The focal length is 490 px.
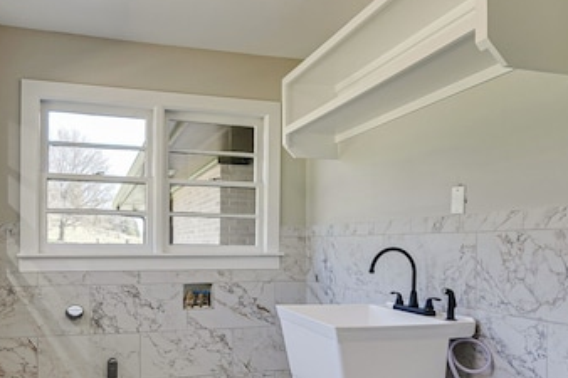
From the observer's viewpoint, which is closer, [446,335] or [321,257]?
[446,335]

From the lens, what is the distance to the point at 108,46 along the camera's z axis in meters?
3.02

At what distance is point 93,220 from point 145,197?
358mm

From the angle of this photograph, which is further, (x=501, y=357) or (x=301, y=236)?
(x=301, y=236)

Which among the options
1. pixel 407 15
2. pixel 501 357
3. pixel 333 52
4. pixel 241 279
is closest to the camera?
pixel 501 357

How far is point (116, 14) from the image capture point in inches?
108

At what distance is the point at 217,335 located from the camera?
120 inches

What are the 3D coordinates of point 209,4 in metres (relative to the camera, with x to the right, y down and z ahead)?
(-0.41, -0.96, 2.70)

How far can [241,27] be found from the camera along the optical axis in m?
2.98

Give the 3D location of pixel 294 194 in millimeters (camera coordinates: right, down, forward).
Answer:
(56, 48, 3437)

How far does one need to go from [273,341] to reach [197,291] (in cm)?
62

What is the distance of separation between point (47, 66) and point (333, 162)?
5.94 feet

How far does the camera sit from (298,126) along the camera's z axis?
262cm

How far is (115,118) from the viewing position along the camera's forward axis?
306cm

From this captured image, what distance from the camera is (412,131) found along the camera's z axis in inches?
95.8

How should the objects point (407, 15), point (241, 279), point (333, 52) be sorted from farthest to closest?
1. point (241, 279)
2. point (333, 52)
3. point (407, 15)

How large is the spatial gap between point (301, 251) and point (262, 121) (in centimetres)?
92

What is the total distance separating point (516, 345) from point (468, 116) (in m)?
0.89

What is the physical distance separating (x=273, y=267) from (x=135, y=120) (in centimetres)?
132

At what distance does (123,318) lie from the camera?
112 inches

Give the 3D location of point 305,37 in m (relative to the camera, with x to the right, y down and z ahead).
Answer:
(0.10, -0.90, 3.17)

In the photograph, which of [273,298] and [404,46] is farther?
[273,298]

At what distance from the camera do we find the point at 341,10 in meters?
2.87
